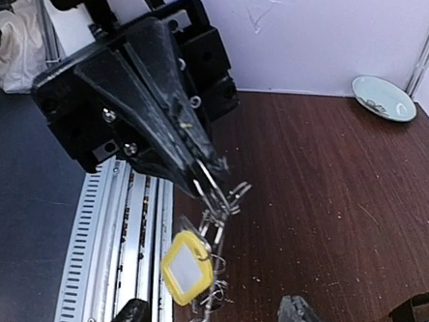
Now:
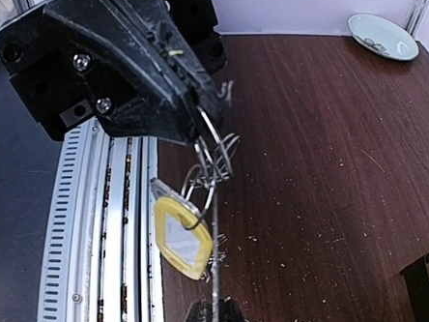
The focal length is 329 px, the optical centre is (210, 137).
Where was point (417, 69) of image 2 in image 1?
[414, 129]
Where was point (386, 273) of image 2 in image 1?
[375, 314]
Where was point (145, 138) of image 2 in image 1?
[162, 182]
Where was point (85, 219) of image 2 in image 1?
[103, 251]
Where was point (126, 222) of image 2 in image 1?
[141, 258]
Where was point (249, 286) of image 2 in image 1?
[251, 321]
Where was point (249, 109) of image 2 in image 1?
[258, 163]
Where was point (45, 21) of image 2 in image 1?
moved
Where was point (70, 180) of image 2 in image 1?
[90, 215]
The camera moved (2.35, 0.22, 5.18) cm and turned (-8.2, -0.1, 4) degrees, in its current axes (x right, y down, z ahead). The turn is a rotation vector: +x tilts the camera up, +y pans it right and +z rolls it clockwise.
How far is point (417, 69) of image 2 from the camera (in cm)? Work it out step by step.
Match in image 1: (414, 129)
Lens distortion: too large to triangulate
Depth ≈ 67.2 cm
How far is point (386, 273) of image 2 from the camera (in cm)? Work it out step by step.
Match in image 1: (375, 314)
Lens distortion: too large to triangulate
Depth ≈ 37.8 cm
